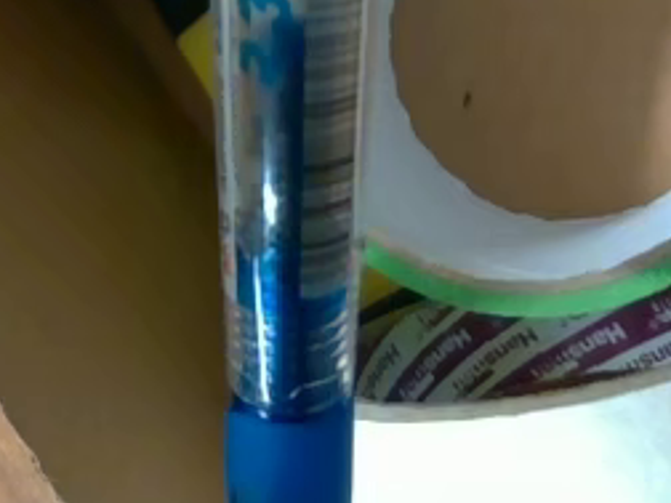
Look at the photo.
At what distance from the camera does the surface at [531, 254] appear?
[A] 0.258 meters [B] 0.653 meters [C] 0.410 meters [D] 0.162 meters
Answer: [D] 0.162 meters
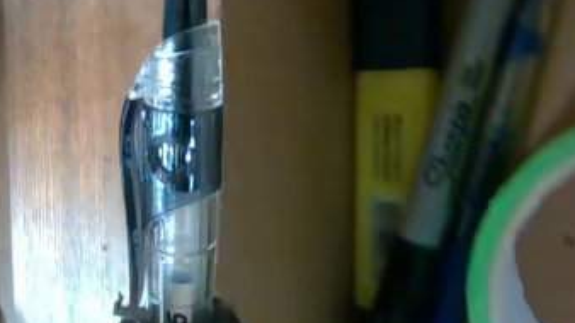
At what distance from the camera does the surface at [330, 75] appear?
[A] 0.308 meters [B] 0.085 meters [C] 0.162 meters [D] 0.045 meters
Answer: [C] 0.162 meters
